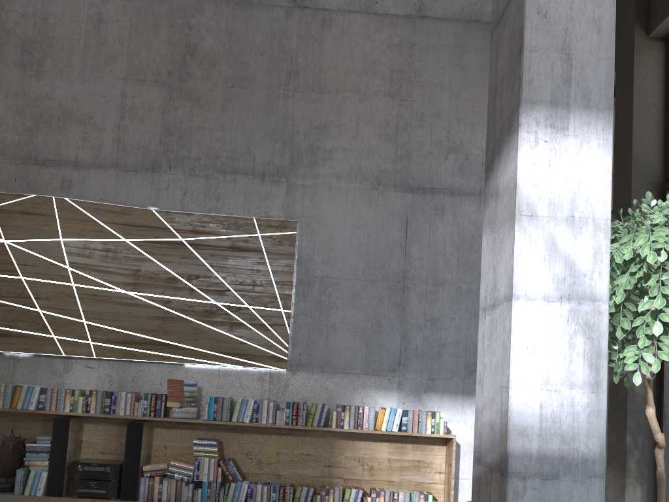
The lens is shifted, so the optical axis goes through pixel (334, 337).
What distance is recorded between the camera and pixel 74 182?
5.78 m

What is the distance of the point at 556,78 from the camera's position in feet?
8.07

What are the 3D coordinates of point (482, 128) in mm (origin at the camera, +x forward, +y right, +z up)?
(5985, 1546, 2181)

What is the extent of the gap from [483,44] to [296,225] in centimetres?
279

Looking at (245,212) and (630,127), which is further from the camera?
(245,212)

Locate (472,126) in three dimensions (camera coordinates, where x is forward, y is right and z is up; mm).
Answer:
(5983, 1436, 2201)

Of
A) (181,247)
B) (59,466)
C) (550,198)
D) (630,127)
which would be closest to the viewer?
(550,198)

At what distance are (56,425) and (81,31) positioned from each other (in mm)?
4023

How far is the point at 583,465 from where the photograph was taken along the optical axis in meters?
2.33

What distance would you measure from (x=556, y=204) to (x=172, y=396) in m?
4.02

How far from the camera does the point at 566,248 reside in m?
2.40

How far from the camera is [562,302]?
238cm

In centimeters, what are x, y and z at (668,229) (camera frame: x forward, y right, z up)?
(243, 142, 46)

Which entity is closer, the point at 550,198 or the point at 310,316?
the point at 550,198

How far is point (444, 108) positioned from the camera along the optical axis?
5.99m

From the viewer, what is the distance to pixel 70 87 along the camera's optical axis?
5859 millimetres

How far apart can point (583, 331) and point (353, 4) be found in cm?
499

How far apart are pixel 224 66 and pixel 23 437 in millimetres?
4228

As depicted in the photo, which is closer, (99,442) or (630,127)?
(630,127)

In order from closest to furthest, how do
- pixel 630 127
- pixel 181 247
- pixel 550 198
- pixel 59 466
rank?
1. pixel 550 198
2. pixel 630 127
3. pixel 59 466
4. pixel 181 247

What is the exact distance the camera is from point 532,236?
240 centimetres

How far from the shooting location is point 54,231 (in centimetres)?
545

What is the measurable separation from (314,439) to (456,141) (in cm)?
339
